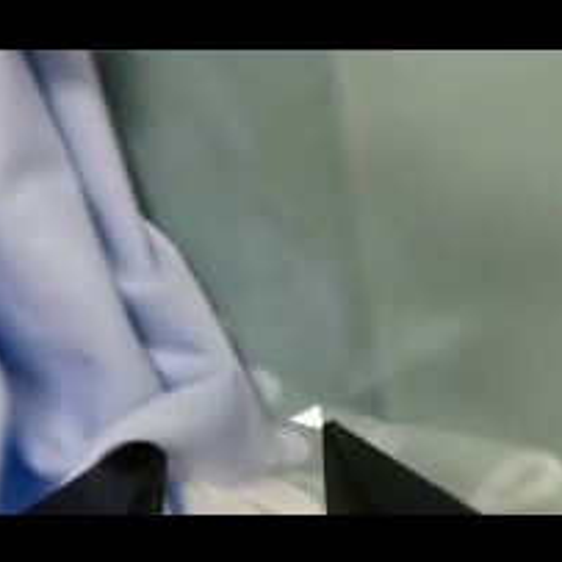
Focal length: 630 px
Q: Can you tell how far the point at (x=89, y=472) is from the camera?
A: 14.6 cm.
Q: What's nearer the camera in this picture, the point at (x=347, y=460) or the point at (x=103, y=485)?
A: The point at (x=103, y=485).
Q: Let me check the distance from the point at (x=103, y=485) to the point at (x=134, y=463).
A: 1.6 cm.
Q: How much distance lies between the point at (x=400, y=480) and the point at (x=347, y=460), point to point?
A: 2.0 cm.
Q: camera to the point at (x=139, y=474) distance pls
A: 15.0 cm.
Q: How far is the point at (x=400, y=480) from me, looking through this camera?
A: 14.9 cm.
Q: the depth at the point at (x=137, y=466)?
A: 15.3 cm.
